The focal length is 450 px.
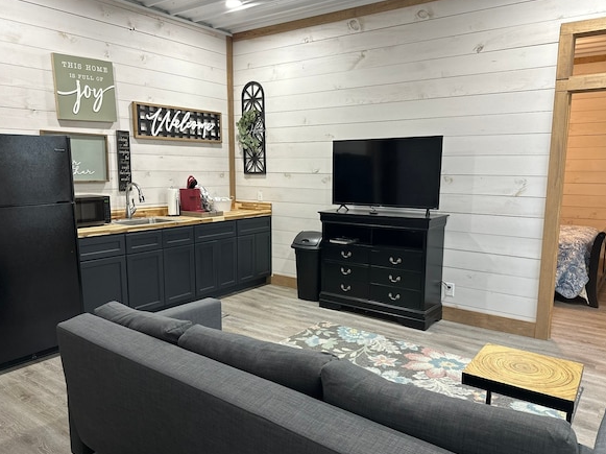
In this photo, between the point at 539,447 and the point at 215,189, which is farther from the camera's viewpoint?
the point at 215,189

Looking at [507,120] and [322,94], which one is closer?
[507,120]

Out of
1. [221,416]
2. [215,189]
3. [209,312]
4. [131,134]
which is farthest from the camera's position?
[215,189]

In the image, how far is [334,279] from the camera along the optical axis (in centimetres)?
468

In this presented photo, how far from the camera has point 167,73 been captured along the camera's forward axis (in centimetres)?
500

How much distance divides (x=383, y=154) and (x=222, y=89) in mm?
2405

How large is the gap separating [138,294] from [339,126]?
8.79 ft

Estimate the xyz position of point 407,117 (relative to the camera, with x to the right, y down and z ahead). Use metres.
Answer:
(1.02, -1.07, 4.47)

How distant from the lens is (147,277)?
4.29m

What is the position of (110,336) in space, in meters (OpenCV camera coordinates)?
(-0.81, 0.46, 1.90)

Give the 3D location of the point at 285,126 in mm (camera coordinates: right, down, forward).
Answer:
(-208, -1177, 5365)

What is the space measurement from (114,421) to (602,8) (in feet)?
13.9

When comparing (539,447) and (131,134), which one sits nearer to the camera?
(539,447)

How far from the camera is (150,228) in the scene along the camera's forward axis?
423 centimetres

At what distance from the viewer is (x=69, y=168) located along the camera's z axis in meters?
3.40

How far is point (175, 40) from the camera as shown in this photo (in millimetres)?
5066

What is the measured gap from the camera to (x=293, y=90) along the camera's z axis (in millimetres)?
5247

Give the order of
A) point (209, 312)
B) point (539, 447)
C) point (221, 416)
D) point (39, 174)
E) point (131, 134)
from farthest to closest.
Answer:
1. point (131, 134)
2. point (39, 174)
3. point (209, 312)
4. point (221, 416)
5. point (539, 447)

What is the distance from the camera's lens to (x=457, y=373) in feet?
10.5

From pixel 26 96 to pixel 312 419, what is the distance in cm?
390

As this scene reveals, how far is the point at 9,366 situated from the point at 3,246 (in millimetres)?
897

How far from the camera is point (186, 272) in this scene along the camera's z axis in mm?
4652

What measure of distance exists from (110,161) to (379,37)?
2.95 metres
